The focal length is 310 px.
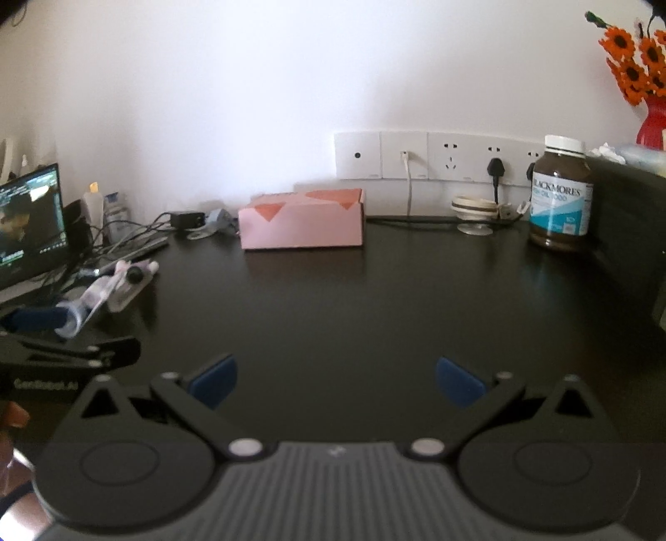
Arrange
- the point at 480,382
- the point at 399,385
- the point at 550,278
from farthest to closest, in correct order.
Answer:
the point at 550,278, the point at 399,385, the point at 480,382

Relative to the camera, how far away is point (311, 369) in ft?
0.66

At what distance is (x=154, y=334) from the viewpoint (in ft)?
0.79

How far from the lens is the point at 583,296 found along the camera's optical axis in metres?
0.25

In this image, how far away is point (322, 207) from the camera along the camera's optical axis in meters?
0.39

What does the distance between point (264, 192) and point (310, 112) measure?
0.18 meters

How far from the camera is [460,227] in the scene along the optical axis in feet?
1.48

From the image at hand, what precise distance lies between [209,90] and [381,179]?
40.4 cm

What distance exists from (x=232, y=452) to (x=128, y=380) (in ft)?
0.62

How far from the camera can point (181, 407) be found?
6.9 cm

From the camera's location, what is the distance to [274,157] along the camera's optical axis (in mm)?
551

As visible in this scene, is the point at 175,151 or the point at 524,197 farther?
the point at 175,151

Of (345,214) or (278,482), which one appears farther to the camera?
(345,214)

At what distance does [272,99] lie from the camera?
0.50 meters

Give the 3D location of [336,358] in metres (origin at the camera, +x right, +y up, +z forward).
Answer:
(0.001, -0.051, 0.207)

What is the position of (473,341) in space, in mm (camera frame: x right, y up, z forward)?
(104, -42, 212)

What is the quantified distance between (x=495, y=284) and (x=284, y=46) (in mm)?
549

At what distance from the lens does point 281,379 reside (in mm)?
191

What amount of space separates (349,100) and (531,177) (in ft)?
1.19

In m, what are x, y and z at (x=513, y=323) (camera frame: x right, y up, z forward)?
(0.149, -0.033, 0.226)

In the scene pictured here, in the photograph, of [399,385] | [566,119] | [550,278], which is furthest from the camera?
[566,119]

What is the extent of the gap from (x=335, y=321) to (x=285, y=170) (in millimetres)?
407

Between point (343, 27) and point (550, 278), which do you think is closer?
point (550, 278)
